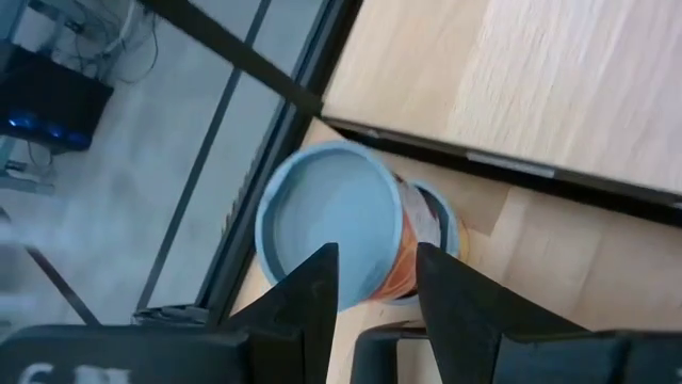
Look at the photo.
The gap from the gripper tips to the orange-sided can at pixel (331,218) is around 25 mm.
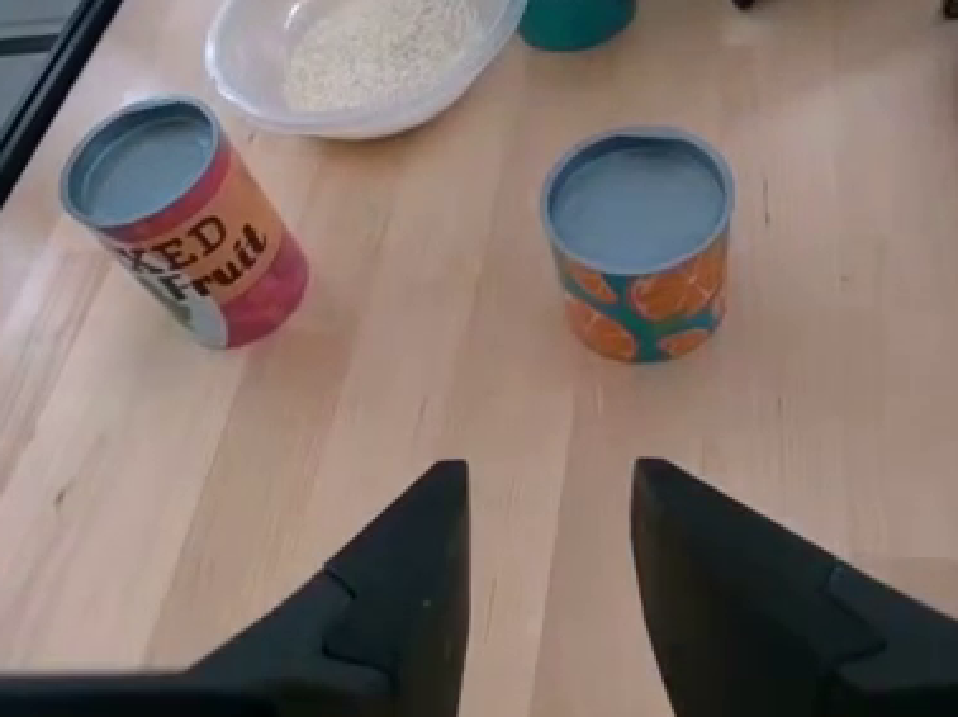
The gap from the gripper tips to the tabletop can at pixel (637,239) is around 178 mm.
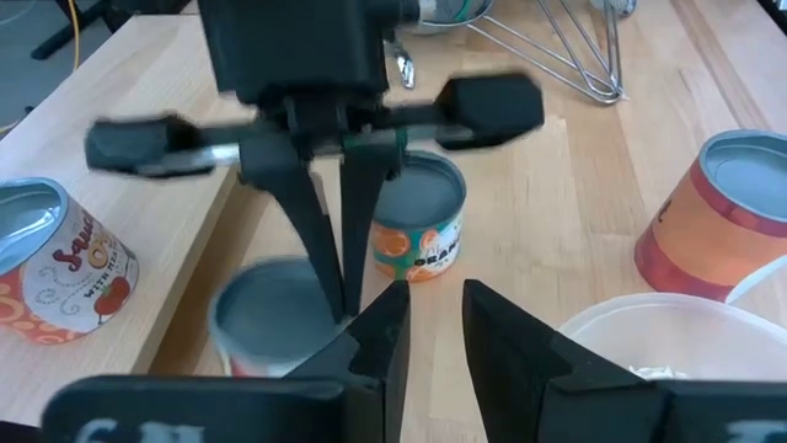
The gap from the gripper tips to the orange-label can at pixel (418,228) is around 113 mm.
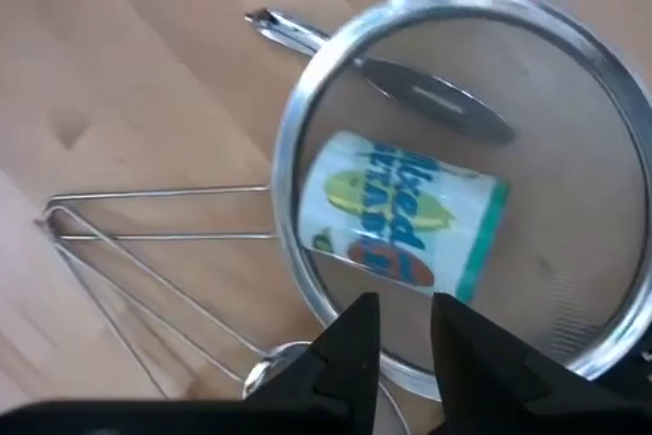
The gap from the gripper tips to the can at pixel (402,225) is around 65 mm.
